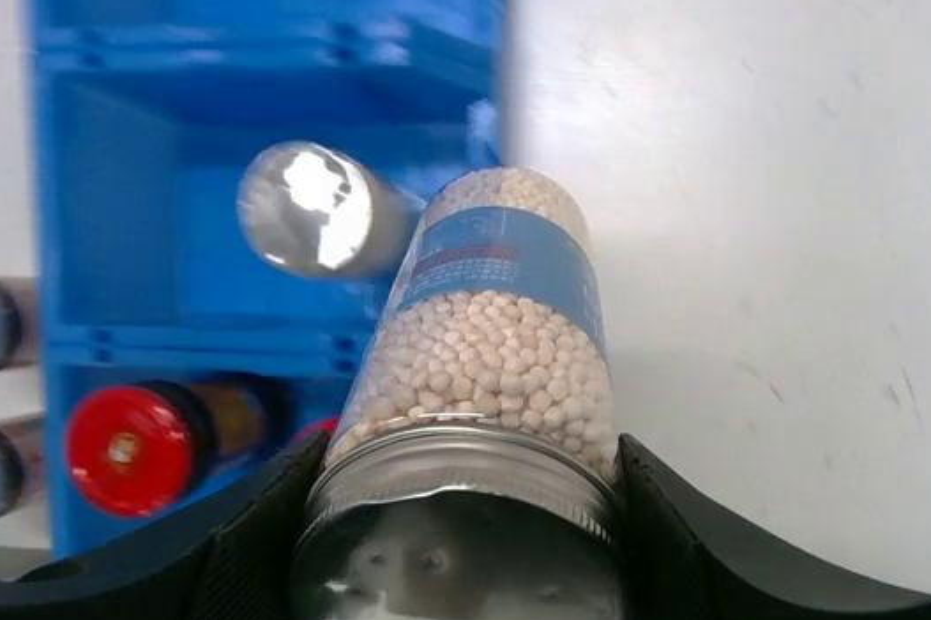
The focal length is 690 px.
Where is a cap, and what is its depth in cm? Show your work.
Pixel: (131, 442)
Opposite edges: (130, 385), (130, 516)
Span in the image = 516 - 385 = 131 px
Actual span ≈ 6.6 cm
Depth = focal length · actual span / span in the image = 690 · 6.6 / 131 = 34.8 cm
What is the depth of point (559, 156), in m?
0.429
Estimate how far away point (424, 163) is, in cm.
43.8
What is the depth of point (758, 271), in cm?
42.0
